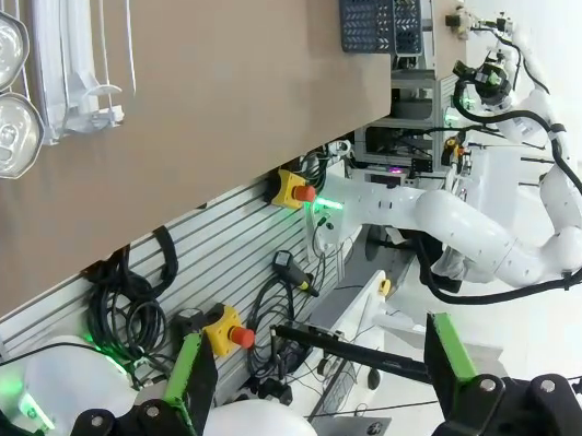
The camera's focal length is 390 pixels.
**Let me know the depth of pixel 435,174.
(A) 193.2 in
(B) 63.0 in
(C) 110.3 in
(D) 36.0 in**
(C)

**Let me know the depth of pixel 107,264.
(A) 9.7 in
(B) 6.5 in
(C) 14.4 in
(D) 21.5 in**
(D)

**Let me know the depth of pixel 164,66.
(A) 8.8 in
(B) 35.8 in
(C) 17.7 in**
(C)

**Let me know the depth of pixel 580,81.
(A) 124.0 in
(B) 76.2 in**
(A)

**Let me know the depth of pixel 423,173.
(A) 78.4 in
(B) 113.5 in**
(B)

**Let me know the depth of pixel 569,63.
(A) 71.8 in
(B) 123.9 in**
(B)

